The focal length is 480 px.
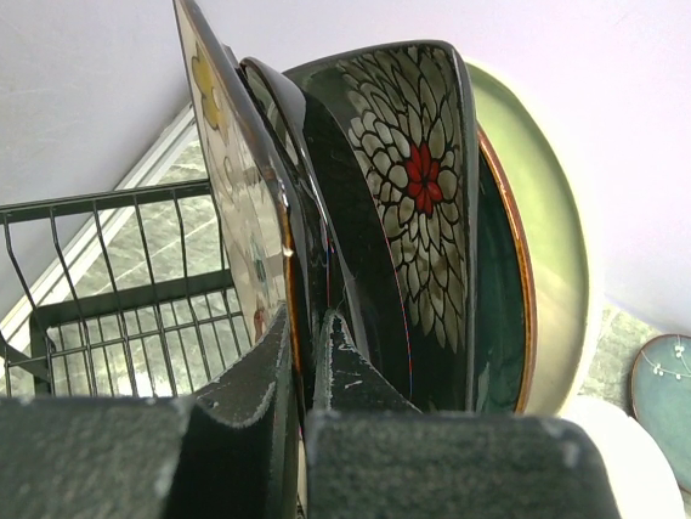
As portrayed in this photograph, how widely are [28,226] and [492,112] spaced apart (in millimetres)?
448

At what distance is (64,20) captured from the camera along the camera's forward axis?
1.222ft

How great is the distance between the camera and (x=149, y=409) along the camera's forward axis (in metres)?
0.034

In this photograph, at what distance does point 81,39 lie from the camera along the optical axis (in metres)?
0.402

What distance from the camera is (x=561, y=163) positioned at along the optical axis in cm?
17.6

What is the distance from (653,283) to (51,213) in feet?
2.227

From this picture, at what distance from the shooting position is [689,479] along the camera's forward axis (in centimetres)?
58.5

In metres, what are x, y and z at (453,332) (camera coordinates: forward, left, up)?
(0.190, -0.043, -0.029)

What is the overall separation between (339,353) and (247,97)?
3.02 inches

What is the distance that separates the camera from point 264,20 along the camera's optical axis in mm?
547

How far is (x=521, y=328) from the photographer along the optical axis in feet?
0.528

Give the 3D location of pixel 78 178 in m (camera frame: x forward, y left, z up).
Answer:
(0.496, 0.284, 0.086)

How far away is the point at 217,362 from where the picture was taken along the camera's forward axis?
19.19 inches

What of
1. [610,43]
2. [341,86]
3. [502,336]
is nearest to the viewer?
[502,336]

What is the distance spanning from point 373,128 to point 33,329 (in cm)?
36.3

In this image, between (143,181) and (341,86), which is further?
(143,181)

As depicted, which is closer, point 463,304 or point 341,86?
point 463,304

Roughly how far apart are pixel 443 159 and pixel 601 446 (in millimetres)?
515

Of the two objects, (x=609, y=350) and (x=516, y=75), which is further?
(x=609, y=350)

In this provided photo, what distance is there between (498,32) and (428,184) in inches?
13.32

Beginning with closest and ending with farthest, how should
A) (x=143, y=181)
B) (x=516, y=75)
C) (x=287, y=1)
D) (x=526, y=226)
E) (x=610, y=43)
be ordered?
(x=526, y=226), (x=610, y=43), (x=516, y=75), (x=287, y=1), (x=143, y=181)

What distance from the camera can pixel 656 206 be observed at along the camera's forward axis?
0.532m

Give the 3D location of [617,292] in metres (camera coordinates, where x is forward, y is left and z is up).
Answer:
(0.665, -0.379, -0.046)
